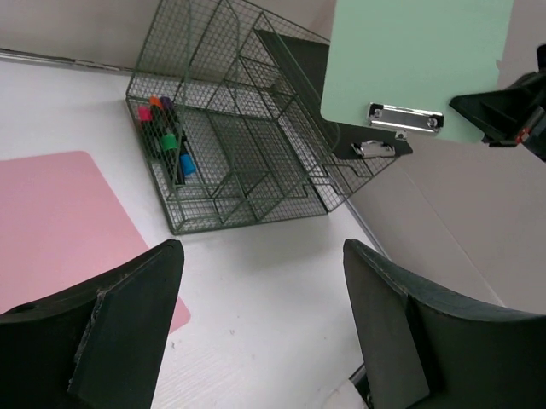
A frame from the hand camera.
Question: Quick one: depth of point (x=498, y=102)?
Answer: 40.9 cm.

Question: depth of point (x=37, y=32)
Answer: 54.5 cm.

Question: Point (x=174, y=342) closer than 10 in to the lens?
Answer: Nope.

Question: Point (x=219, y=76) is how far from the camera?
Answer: 82.6 cm.

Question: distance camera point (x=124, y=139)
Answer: 56.8 cm.

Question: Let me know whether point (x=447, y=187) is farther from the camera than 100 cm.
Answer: Nope.

